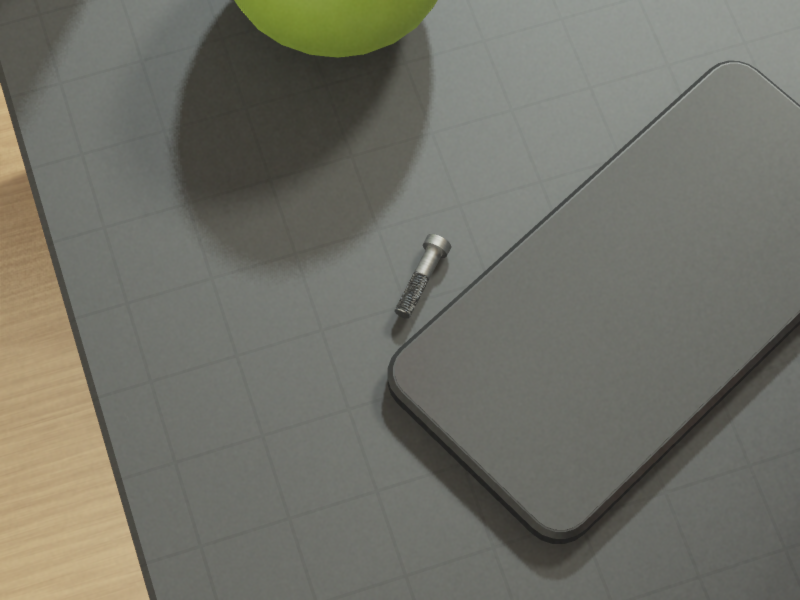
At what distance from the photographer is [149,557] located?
0.532 m

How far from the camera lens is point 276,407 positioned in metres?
0.550

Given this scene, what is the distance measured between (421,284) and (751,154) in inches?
4.13

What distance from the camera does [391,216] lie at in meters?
0.574

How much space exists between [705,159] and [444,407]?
10.9 centimetres

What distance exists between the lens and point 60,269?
56.6cm

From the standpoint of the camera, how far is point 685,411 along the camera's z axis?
0.543 metres

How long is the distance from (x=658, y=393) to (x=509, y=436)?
43 millimetres

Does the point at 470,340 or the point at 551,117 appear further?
the point at 551,117

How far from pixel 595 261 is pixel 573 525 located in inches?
3.09

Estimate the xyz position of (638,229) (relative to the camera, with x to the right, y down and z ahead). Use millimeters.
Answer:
(68, -20, 564)

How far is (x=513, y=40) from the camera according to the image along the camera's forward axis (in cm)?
59.8

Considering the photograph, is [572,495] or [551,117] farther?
[551,117]

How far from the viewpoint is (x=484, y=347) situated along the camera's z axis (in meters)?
0.549

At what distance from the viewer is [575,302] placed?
0.555 m

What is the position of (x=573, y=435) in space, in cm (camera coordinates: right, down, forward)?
(4.8, 3.7, 53.9)

